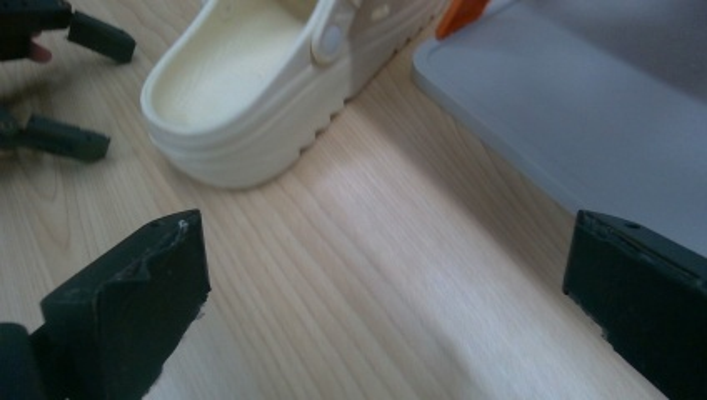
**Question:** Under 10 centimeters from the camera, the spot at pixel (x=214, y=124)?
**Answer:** no

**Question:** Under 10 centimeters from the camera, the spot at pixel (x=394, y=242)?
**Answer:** no

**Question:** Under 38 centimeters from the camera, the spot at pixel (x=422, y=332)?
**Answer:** yes

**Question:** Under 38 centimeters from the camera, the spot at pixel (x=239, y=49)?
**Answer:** yes

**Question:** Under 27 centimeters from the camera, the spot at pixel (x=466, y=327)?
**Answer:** yes

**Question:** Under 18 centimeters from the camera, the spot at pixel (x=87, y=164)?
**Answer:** no

